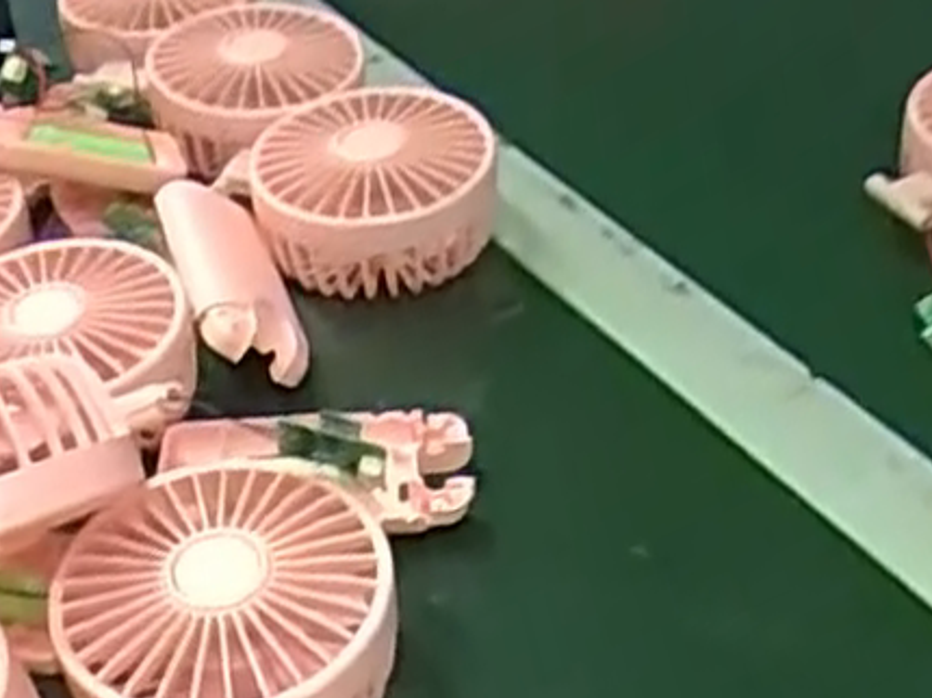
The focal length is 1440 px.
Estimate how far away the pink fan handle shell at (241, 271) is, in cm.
50.6
